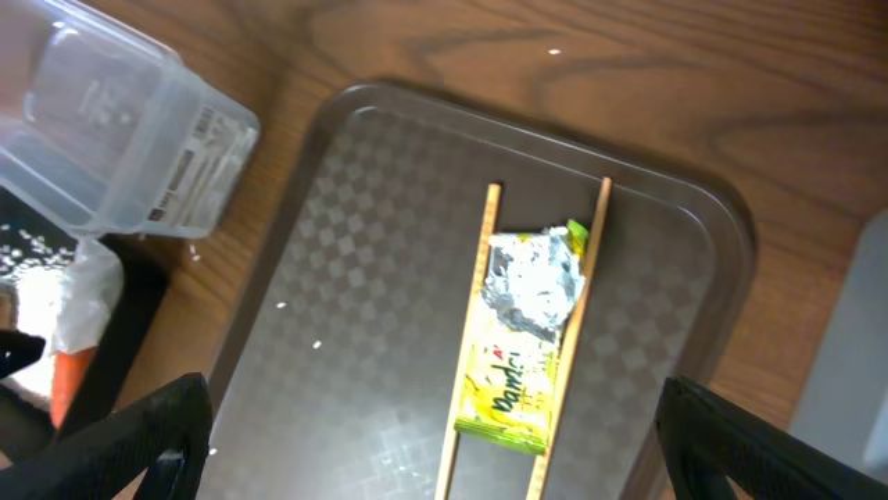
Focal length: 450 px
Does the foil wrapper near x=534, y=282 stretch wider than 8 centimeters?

No

